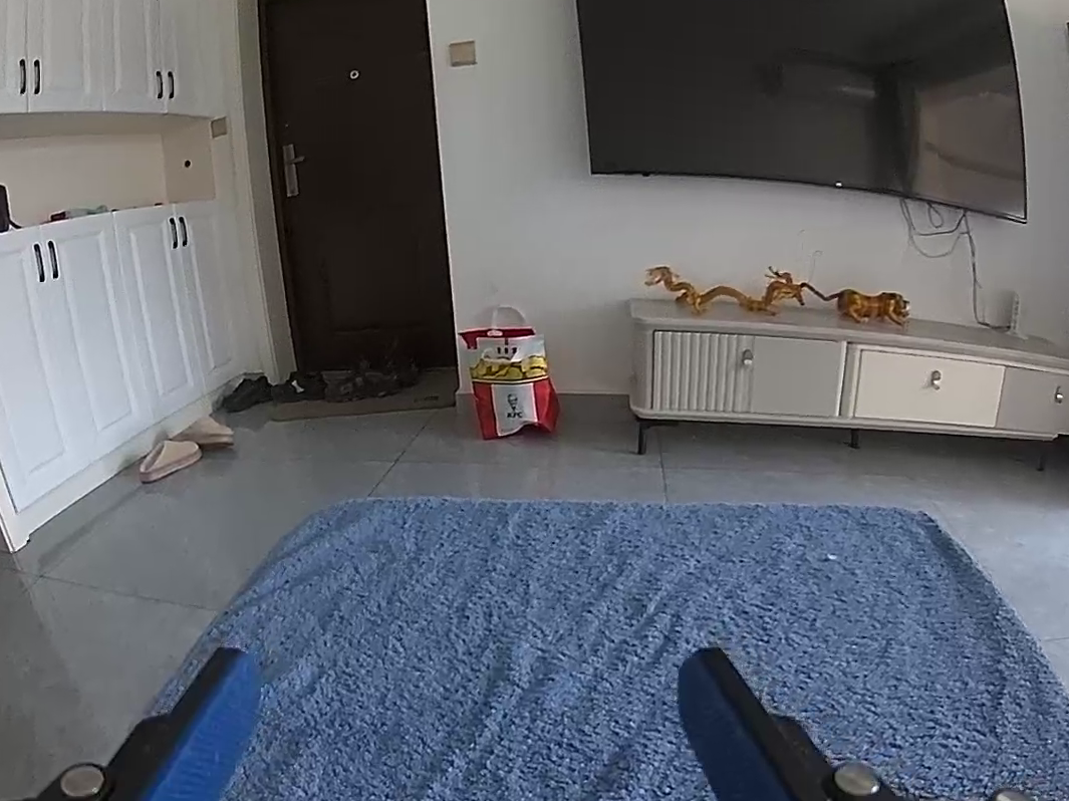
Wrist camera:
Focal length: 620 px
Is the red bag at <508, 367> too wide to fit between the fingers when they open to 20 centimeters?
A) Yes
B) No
A)
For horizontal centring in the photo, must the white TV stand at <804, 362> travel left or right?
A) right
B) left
B)
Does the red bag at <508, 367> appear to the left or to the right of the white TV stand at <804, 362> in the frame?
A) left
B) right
A)
